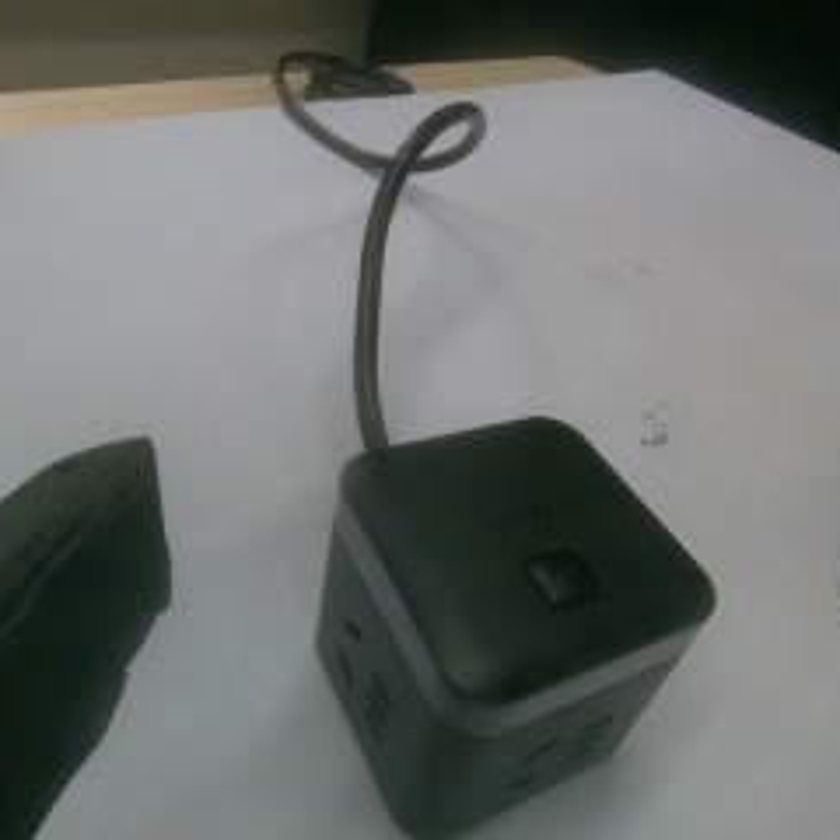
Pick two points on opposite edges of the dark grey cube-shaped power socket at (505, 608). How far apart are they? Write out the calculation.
True size ≈ 8.0 cm
Edge pixels: (423, 444), (586, 769)
Size in pixels = √((586 - 423)² + (769 - 444)²) = 364 px
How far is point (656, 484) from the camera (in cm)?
25.8
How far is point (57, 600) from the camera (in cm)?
6.9
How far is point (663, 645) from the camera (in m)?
0.140
